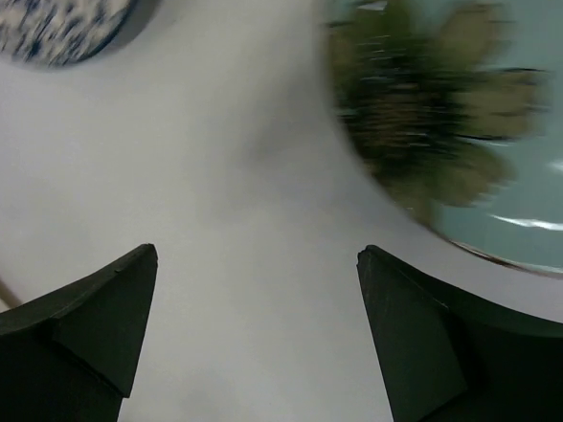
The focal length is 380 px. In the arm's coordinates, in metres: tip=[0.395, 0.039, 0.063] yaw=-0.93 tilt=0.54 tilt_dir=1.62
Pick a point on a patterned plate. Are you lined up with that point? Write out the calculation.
Patterned plate: pixel (44, 14)
Going straight down, the gripper lands at: (318, 169)
Gap right in the image ~ -0.172 m
Gap up in the image ~ 0.070 m
Image right, in the arm's axes = (cos(yaw), sin(yaw)) = (cos(-0.93), sin(-0.93)) = (0.598, -0.802)
Image up, in the arm's axes = (-sin(yaw), cos(yaw)) = (0.802, 0.598)
Move = gap right * image right + gap up * image up = -0.172 * (0.598, -0.802) + 0.070 * (0.802, 0.598) = (-0.047, 0.180) m
Goal = tip + move = (0.395, 0.039) + (-0.047, 0.180) = (0.348, 0.219) m
Length of the move = sqrt((-0.047)**2 + 0.180**2) = 0.186 m
Lined up (within 0.02 m)? 0.186 >= 0.02, so no
